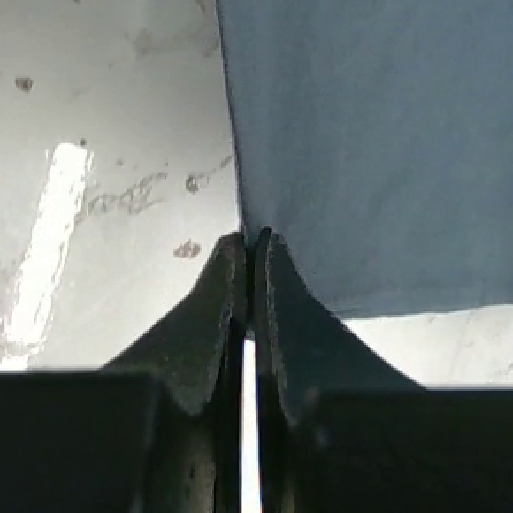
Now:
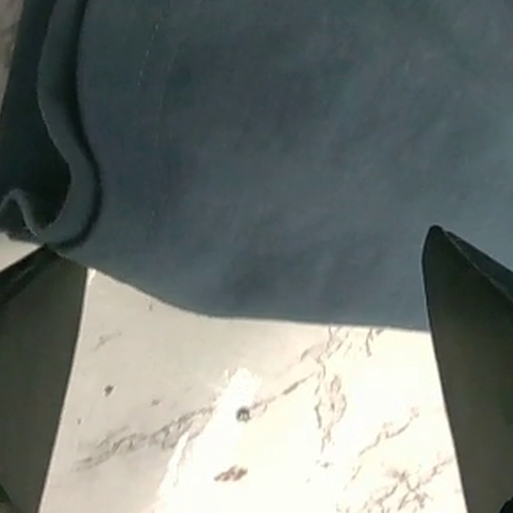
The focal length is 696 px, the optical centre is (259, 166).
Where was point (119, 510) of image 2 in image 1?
[98, 277]
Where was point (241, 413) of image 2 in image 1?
[190, 182]
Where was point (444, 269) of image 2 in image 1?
on the gripper
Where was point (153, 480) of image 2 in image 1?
[124, 247]
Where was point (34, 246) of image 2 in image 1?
on the gripper
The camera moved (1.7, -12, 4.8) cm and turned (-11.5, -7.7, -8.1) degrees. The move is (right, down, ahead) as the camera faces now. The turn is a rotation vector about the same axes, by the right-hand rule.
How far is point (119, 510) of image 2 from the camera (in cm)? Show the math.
Match in image 1: (98, 277)
Lens distortion: small
Corrected for the turn = (98, 277) rotated by (11.5, 7.7, 8.1) degrees = (191, 119)
Parallax in y = 119 - 510 = -391 px
Pixels from centre = 119 - 166 = -47 px
Depth = (focal length · move down - pixels from centre · move ahead) / parallax = (696 · (-12) - (-47) · 4.8) / (-391) = (-8352 - (-225.6)) / (-391) = -8126.4 / (-391) = 20.8 cm
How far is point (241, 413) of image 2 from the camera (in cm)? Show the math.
Match in image 1: (190, 182)
Lens distortion: small
Corrected for the turn = (190, 182) rotated by (11.5, 7.7, 8.1) degrees = (292, 38)
Parallax in y = 38 - 413 = -375 px
Pixels from centre = 38 - 166 = -128 px
Depth = (focal length · move down - pixels from centre · move ahead) / parallax = (696 · (-12) - (-128) · 4.8) / (-375) = (-8352 - (-614.4)) / (-375) = -7737.6 / (-375) = 20.6 cm
